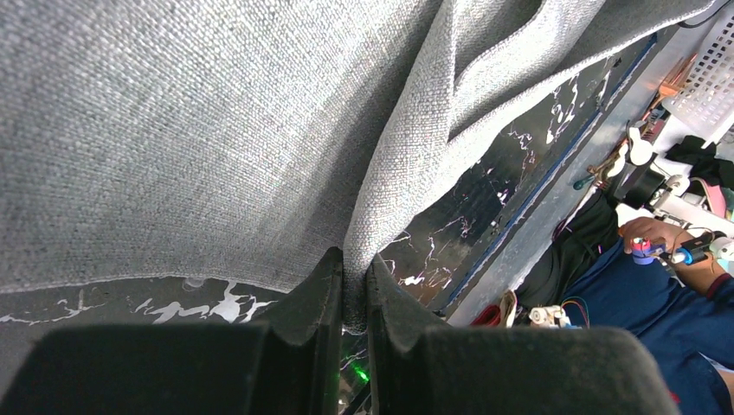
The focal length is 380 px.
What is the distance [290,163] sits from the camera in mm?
121

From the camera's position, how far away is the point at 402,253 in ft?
0.779

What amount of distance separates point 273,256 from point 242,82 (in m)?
0.073

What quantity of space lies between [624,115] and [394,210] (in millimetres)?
554

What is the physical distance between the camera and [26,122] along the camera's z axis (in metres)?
0.064

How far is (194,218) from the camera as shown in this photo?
0.106m

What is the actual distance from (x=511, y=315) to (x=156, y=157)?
0.716 metres

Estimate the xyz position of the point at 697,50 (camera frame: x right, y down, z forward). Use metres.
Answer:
(0.558, -0.266, 0.612)

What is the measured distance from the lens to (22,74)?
0.060 meters

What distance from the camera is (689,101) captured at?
65.2 cm

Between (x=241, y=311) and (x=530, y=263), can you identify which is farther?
(x=530, y=263)

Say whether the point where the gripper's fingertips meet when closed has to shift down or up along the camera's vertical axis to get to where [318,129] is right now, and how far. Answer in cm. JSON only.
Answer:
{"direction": "up", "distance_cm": 4.4}

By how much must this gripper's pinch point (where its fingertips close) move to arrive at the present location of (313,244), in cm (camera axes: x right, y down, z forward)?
(-1.7, -0.4, 0.8)

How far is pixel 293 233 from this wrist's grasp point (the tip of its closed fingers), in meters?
0.025

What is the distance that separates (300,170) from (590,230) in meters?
1.102

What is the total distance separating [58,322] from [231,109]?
0.240ft

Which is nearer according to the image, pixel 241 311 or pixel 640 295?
pixel 241 311

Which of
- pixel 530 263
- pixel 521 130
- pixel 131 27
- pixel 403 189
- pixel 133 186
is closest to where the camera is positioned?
pixel 131 27

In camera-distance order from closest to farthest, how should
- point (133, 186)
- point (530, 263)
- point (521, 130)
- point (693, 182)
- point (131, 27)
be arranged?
point (131, 27), point (133, 186), point (521, 130), point (530, 263), point (693, 182)

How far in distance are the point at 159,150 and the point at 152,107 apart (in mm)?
11

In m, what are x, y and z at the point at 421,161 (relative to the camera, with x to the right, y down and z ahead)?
(0.022, -0.018, 0.133)

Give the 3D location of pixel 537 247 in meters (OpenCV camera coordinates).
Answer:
(0.337, 0.070, 0.710)

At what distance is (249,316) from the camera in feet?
0.522

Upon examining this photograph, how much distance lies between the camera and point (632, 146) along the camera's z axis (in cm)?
67.5

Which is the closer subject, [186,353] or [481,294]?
[186,353]

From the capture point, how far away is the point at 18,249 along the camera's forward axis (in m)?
0.076

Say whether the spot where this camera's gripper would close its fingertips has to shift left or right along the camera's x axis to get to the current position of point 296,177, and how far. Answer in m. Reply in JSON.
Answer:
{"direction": "left", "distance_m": 0.019}
